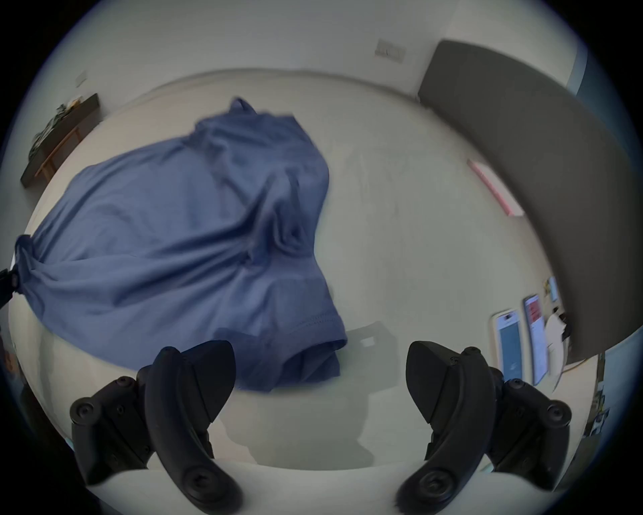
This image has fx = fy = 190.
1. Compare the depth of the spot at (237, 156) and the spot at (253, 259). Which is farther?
spot at (237, 156)
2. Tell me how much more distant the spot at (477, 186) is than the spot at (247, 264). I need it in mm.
178
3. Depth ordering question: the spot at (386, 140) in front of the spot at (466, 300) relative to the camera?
no
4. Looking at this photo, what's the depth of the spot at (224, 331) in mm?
128
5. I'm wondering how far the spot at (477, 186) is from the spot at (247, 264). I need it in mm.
504
